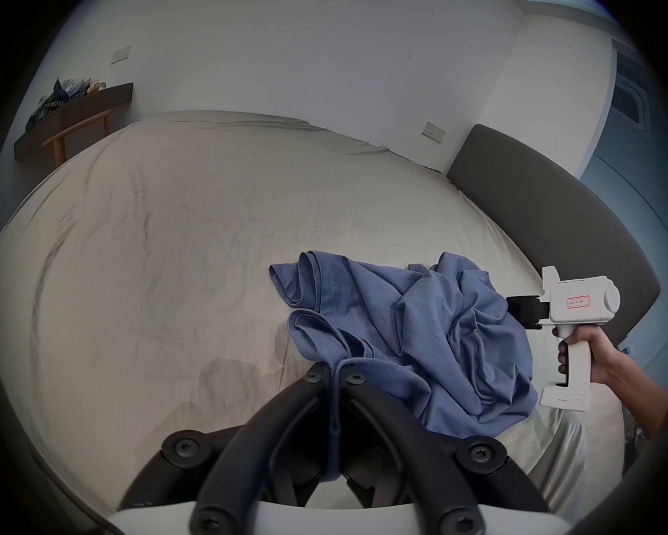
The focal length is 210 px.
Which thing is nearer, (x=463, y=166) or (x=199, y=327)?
(x=199, y=327)

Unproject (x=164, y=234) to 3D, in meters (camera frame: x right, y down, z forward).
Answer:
(-0.218, -0.043, 0.210)

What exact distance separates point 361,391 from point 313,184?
0.422 m

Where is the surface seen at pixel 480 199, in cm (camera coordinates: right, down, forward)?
(88.8, -42.0, 102.6)

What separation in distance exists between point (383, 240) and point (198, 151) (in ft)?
1.624

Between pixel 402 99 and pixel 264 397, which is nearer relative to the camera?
pixel 264 397

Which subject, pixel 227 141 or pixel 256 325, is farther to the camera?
pixel 227 141

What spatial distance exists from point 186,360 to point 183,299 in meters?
0.062

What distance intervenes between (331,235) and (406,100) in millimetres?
1245

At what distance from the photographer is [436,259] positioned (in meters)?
0.372

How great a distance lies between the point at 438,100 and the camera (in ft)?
3.112

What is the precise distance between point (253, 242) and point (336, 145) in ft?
2.382

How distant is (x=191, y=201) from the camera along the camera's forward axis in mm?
268

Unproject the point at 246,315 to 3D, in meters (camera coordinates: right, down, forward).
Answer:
(-0.083, 0.045, 0.185)

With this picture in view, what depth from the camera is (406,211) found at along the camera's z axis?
19.28 inches

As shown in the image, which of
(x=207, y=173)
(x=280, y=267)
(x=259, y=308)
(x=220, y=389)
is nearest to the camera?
(x=220, y=389)

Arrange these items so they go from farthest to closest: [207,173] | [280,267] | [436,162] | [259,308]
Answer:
[436,162], [207,173], [280,267], [259,308]

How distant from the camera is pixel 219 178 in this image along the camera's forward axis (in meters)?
0.338

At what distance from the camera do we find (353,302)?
208 millimetres

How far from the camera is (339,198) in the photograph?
41.6 cm

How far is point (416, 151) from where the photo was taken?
4.004ft

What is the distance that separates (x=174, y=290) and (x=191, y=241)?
0.076 meters

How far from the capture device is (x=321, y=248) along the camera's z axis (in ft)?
0.937
